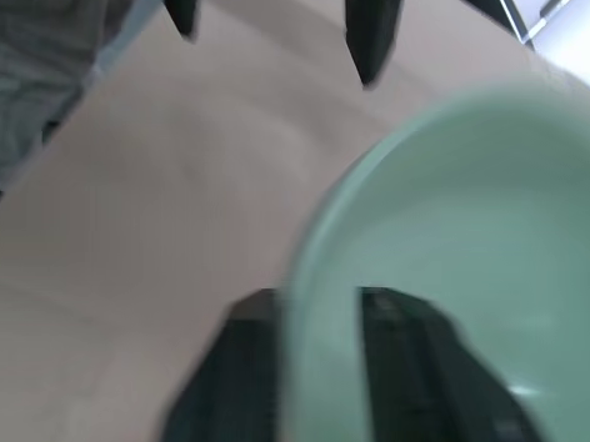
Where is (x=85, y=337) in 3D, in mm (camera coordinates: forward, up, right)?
(205, -50, -90)

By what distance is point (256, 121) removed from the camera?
0.328 meters

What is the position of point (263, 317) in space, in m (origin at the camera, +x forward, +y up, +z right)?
(0.081, -0.016, -0.005)

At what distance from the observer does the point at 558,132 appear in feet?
0.402

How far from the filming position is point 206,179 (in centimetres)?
28.3

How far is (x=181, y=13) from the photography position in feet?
0.590

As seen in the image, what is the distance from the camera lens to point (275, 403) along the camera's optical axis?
0.213 ft

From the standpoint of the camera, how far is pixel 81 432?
18.5cm

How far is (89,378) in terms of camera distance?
0.197 m

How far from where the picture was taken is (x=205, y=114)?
0.311m

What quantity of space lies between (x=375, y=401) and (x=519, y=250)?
7.8 centimetres

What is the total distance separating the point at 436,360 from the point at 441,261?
0.204ft

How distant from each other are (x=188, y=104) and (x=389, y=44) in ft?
0.480

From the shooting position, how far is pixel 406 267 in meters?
0.123

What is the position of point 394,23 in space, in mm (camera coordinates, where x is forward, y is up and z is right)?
(209, 81, 41)
